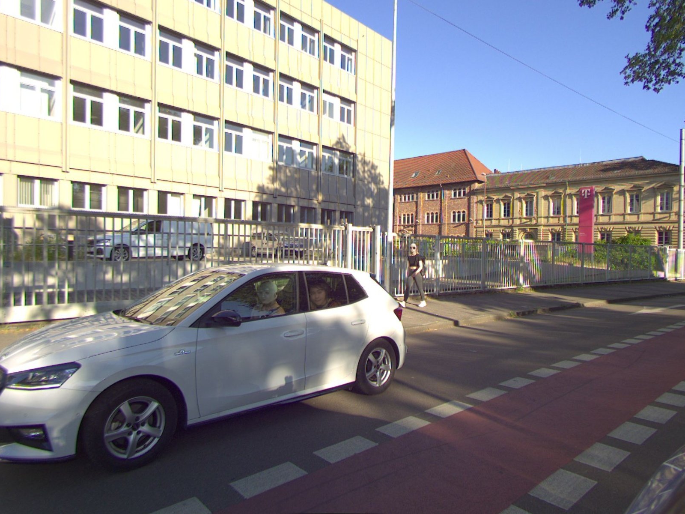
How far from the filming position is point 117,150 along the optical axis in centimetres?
2456

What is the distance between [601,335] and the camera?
8.15 metres

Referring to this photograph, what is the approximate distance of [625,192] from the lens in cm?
4892

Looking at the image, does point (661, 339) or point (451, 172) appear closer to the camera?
point (661, 339)

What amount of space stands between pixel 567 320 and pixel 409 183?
60.2 m

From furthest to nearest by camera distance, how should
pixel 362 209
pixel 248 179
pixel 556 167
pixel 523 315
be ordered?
pixel 556 167, pixel 362 209, pixel 248 179, pixel 523 315

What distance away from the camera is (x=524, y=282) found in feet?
54.4

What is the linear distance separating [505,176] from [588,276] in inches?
1753

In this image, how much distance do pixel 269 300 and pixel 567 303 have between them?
11.8 meters

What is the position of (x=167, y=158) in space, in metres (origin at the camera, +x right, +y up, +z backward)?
(-11.12, 6.01, -26.65)

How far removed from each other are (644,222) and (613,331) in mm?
48356

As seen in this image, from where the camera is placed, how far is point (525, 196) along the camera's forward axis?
2229 inches

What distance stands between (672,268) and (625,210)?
90.2 feet

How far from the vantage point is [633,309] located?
496 inches

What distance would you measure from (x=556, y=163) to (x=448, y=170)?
15056mm

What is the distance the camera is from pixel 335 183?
37.7m

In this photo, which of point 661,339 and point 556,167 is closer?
point 661,339

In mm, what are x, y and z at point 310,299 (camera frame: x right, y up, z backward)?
(-325, -412, -4254)

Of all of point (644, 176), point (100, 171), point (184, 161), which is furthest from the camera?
point (644, 176)

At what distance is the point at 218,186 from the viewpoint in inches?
1148

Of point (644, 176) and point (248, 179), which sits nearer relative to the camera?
point (248, 179)

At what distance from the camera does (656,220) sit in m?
46.9

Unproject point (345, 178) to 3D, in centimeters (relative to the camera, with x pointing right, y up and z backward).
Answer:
(25, 689, -3862)
